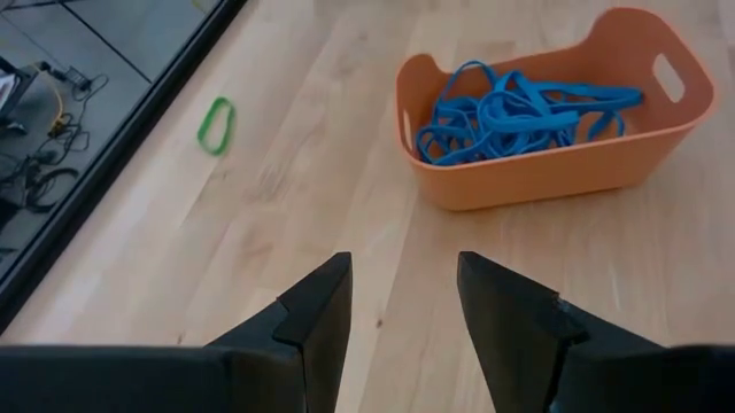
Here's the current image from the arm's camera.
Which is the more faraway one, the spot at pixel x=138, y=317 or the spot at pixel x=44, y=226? the spot at pixel x=44, y=226
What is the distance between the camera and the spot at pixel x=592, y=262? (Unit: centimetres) 20.5 cm
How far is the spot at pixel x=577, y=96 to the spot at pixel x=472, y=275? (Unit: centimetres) 21.8 cm
